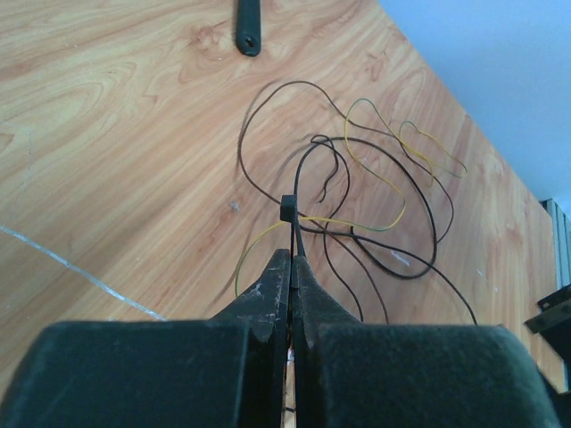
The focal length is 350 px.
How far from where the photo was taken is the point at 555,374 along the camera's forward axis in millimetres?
424

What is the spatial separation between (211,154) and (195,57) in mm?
88

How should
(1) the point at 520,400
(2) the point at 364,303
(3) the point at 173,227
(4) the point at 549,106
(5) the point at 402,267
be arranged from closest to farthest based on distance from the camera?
(1) the point at 520,400, (3) the point at 173,227, (2) the point at 364,303, (5) the point at 402,267, (4) the point at 549,106

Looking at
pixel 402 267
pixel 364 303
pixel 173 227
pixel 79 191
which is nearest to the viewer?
pixel 79 191

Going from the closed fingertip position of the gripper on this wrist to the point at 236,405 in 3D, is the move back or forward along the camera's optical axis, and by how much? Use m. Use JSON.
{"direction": "back", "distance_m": 0.114}

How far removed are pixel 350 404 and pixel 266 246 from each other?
8.60 inches

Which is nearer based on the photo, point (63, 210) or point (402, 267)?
point (63, 210)

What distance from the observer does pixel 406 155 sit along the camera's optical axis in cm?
40.8

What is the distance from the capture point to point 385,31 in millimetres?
510

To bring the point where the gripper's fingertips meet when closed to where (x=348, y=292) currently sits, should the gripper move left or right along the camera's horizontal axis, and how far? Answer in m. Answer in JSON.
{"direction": "right", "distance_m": 0.046}

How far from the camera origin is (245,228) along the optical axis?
24.2 centimetres

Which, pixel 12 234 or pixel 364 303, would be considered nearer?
pixel 12 234

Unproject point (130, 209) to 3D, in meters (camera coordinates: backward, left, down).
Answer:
(-0.201, 0.093, -0.004)

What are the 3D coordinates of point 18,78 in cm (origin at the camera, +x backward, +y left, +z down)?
(-19.2, 15.2, -7.7)

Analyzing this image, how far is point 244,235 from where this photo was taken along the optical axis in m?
0.24

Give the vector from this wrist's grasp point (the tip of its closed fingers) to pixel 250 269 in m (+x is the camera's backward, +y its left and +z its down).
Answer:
(-0.083, 0.026, 0.016)

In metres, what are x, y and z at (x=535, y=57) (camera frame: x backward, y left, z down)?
(-0.547, -0.389, -0.254)

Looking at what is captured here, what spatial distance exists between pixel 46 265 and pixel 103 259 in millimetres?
25

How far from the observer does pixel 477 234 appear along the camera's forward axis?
439mm

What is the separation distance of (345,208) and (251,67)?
0.15 metres

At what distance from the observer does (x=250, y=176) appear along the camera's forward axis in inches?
10.28

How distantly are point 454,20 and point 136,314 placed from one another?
0.63 meters

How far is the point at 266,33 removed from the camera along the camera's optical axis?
1.112 feet

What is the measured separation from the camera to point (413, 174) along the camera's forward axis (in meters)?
0.40

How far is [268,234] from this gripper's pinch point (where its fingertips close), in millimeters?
103

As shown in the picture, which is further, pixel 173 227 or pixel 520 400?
pixel 173 227
